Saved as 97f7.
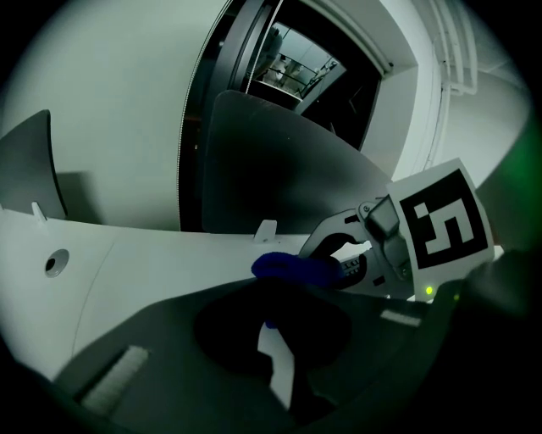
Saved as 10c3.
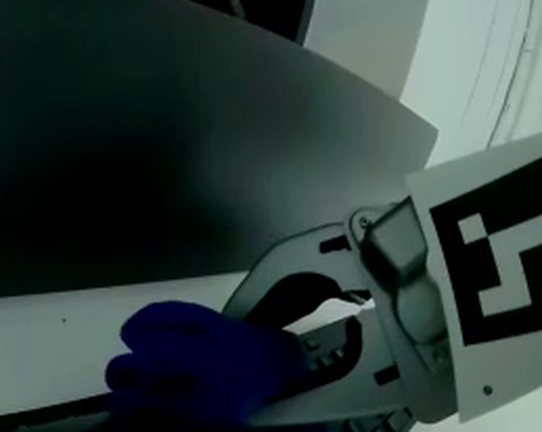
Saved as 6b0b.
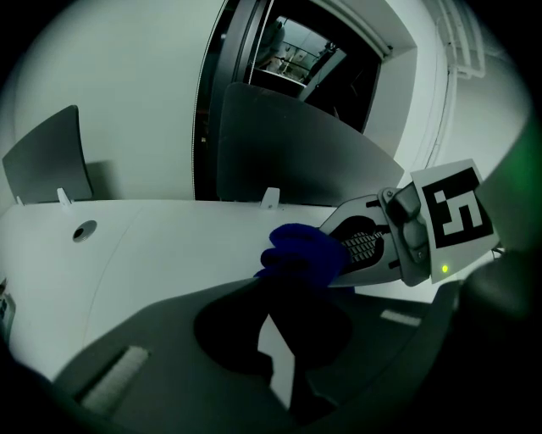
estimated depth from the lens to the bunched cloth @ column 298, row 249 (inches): 4.5
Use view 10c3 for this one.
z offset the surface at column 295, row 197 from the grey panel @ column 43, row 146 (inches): 8.3
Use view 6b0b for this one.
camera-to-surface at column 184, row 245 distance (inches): 7.7
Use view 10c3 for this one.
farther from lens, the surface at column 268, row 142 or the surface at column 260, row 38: surface at column 268, row 142
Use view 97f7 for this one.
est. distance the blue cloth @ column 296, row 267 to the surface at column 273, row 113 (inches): 8.0
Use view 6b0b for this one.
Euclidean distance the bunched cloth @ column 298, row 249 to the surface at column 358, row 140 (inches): 14.6
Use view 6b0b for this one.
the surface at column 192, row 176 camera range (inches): 15.6
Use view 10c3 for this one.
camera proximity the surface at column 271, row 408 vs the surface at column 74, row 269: surface at column 271, row 408
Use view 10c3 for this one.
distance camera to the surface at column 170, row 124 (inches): 8.9
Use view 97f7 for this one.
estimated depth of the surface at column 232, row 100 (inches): 5.1
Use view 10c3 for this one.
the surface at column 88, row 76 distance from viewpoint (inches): 6.7
